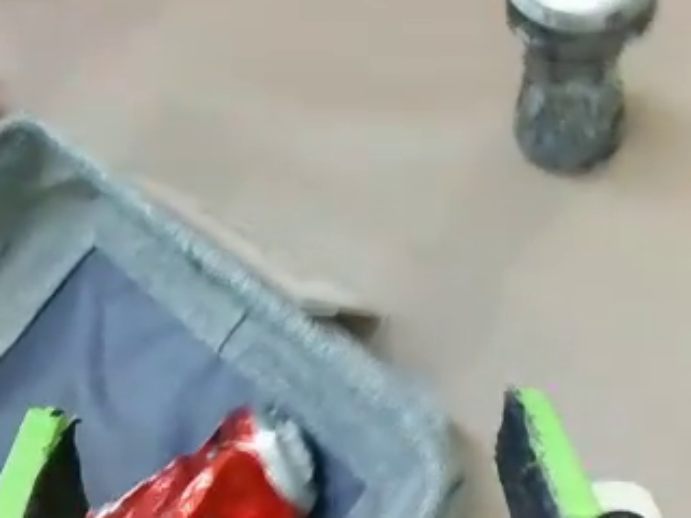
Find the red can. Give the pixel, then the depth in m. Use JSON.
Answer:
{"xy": [190, 512], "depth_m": 0.305}

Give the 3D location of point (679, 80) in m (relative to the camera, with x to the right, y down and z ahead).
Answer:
(0.173, -0.089, 0.370)

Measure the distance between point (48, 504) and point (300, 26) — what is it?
0.374 metres

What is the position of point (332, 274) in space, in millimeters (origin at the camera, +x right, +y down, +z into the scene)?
(-6, 7, 380)

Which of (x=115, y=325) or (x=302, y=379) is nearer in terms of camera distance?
(x=302, y=379)

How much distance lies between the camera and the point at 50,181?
0.398m

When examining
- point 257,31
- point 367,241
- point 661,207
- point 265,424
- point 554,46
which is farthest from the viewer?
point 257,31

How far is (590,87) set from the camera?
1.026ft

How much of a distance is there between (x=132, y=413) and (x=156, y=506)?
0.222 feet

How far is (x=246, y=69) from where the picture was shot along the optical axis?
17.51 inches

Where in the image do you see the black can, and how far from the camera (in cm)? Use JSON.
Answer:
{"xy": [575, 41], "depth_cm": 27.2}

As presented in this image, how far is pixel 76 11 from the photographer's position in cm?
50.7

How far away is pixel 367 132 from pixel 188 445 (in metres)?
0.183

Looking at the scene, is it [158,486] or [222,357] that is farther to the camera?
[222,357]

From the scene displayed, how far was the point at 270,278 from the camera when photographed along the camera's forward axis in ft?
1.007

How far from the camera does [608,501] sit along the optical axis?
4.42 inches

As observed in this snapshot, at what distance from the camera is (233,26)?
0.461m

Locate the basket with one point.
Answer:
(377, 422)

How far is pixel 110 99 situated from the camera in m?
0.465

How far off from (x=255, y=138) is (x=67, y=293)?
0.437 feet
